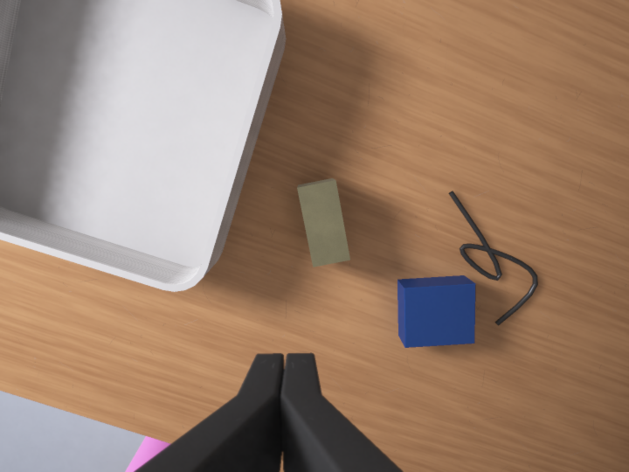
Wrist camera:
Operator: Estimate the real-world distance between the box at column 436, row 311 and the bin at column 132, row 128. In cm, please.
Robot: 38.7 centimetres
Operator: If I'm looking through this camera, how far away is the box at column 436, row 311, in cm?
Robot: 44.1 centimetres
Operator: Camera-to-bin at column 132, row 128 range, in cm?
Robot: 42.9 centimetres
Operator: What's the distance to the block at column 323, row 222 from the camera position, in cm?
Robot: 40.5 centimetres
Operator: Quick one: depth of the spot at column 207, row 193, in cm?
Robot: 44.4 centimetres
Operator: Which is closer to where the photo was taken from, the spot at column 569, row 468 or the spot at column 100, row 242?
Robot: the spot at column 100, row 242
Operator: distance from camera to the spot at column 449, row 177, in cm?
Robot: 44.9 centimetres
